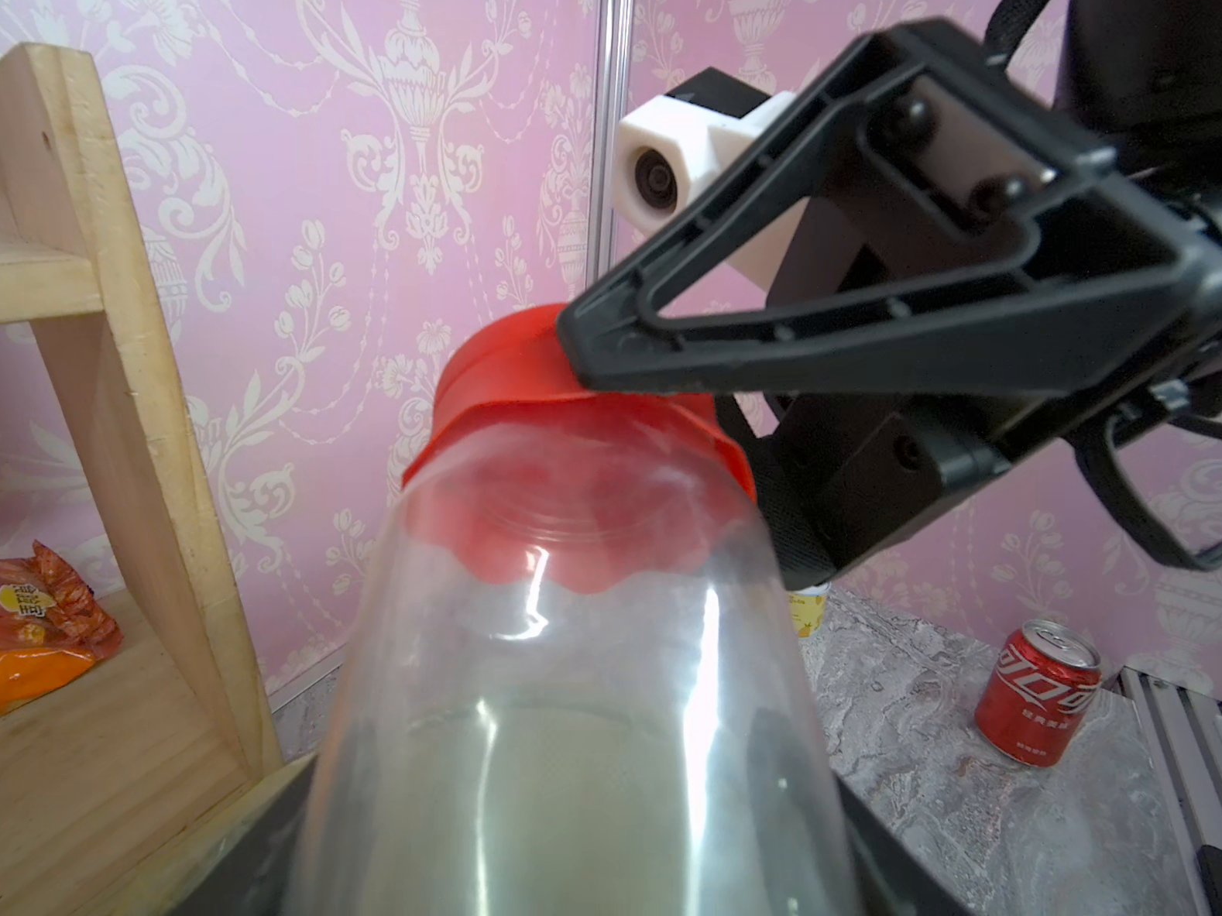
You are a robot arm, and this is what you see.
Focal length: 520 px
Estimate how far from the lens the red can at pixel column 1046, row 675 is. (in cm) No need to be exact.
Maybe 45 centimeters.
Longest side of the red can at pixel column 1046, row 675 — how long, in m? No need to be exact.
My estimate is 0.12 meters.
